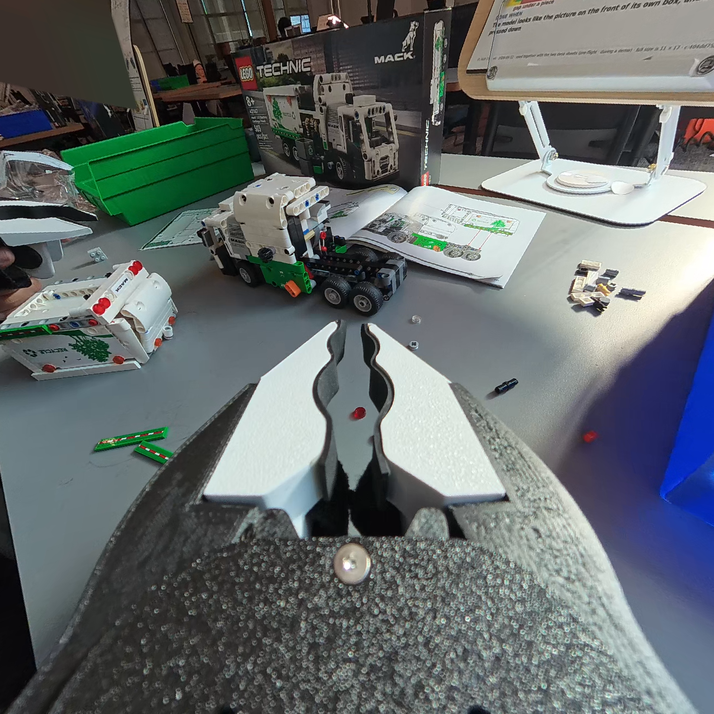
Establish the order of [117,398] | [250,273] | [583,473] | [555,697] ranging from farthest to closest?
[250,273] > [117,398] > [583,473] > [555,697]

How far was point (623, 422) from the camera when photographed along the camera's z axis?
0.180m

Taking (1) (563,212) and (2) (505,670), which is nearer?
(2) (505,670)

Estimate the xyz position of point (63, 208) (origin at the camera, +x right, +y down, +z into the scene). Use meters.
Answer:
(-0.298, -0.151, 0.304)

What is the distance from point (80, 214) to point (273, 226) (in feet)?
0.736

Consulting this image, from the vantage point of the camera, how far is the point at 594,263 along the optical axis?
288 millimetres

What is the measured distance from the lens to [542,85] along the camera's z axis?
31.1cm

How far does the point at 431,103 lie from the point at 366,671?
52.8 cm

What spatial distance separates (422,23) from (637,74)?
0.226m

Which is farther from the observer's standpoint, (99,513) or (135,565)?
(99,513)

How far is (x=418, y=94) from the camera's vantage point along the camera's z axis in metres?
0.379

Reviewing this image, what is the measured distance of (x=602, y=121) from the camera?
991 millimetres

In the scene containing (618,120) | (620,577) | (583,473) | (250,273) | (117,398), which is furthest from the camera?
(618,120)

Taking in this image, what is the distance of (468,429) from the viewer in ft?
0.260

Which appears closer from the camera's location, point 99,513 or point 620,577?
point 620,577

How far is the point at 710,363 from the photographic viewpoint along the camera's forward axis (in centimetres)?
17.5

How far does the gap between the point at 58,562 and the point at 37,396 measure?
0.543ft

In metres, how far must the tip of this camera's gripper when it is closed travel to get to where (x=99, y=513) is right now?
0.192

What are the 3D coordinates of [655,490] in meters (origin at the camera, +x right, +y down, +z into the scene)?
(0.153, 0.068, 0.154)

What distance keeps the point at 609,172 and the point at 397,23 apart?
0.342m

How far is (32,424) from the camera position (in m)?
0.237

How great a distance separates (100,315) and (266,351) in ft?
0.408

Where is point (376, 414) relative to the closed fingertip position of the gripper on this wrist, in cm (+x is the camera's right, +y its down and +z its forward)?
(1.4, 5.4, 5.3)

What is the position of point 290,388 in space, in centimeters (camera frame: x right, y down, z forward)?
(-2.1, 1.0, 9.3)

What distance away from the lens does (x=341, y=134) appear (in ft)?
1.549

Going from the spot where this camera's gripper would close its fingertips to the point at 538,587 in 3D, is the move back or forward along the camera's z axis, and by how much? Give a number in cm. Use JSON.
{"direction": "back", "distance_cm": 10.5}

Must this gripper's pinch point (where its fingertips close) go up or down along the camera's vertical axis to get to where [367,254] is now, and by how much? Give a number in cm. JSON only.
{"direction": "up", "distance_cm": 8.9}
